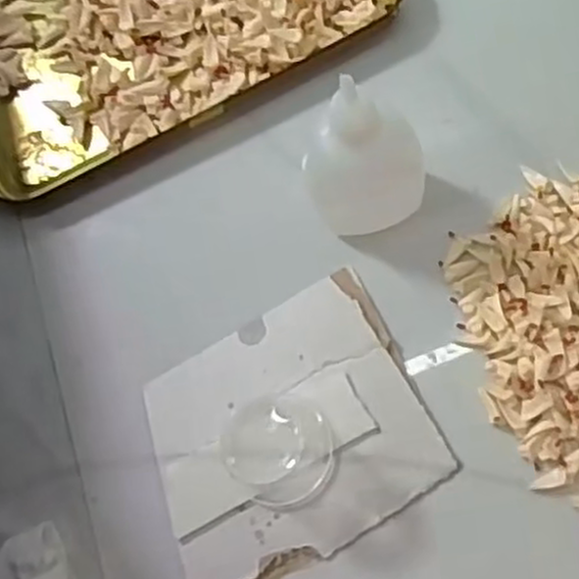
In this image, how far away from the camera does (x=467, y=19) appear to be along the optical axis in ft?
1.091

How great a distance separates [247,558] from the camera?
0.285 meters

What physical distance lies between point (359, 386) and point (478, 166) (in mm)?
105

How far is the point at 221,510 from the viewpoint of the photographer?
0.289 m

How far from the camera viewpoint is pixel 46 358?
32.3cm

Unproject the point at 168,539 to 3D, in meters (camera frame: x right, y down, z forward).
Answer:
(-0.041, 0.087, 0.291)

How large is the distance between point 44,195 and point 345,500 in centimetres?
17.5

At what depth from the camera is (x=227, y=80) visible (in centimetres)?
33.1

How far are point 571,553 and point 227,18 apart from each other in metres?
0.257

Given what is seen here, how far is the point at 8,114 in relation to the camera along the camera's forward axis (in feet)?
1.160

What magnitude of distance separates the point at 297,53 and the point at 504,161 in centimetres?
10.0

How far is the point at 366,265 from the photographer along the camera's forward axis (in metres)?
0.309

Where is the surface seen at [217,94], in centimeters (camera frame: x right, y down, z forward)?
(-2.9, -8.4, 33.2)

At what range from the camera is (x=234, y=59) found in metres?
0.329

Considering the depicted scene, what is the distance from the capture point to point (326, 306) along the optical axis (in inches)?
11.99

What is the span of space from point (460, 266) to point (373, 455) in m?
0.080

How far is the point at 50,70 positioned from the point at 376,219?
0.162 meters

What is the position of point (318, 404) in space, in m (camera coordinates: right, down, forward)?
(0.012, 0.042, 0.291)
